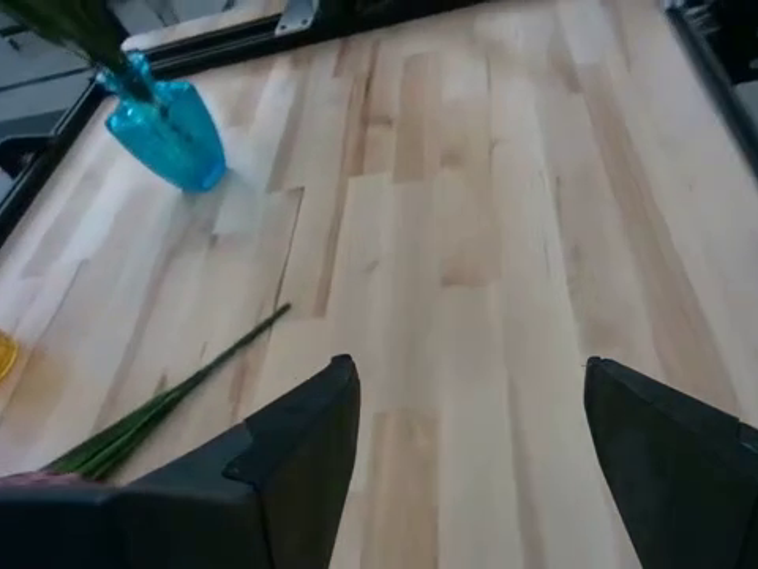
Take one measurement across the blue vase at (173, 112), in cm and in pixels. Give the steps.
Actual span ≈ 8.3 cm
Edges: (133, 153), (195, 90)
Apparent span = sqrt((195 - 133)^2 + (153 - 90)^2) = 88 px
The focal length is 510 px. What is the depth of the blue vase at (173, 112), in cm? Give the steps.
Distance = focal length * actual span / apparent span = 510 * 8.3 / 88 = 48.1 cm
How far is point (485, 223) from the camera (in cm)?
40.2
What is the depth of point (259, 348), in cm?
38.3
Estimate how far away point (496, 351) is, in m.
0.33
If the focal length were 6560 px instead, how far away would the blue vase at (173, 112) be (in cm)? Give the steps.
Distance = focal length * actual span / apparent span = 6560 * 8.3 / 88 = 618.7 cm
